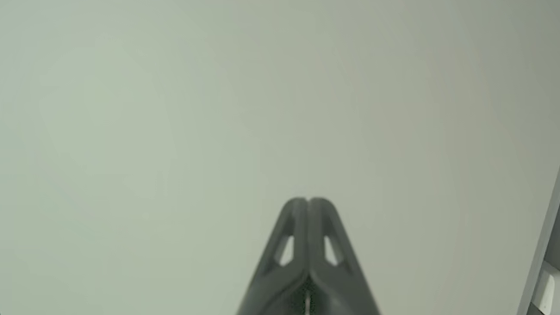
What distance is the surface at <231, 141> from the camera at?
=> 30.1 inches
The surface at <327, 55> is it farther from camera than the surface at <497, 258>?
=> no
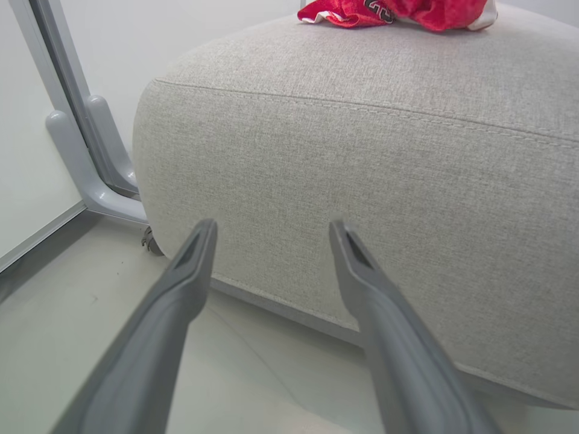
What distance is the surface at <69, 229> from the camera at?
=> 22.8 inches
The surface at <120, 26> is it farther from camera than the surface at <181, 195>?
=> yes
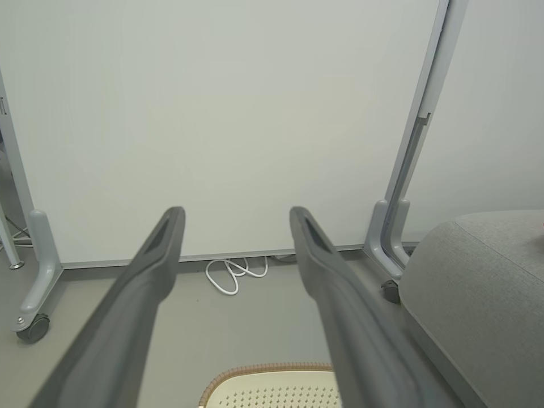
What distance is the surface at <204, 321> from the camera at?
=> 27.4 inches
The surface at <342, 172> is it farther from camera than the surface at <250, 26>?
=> yes
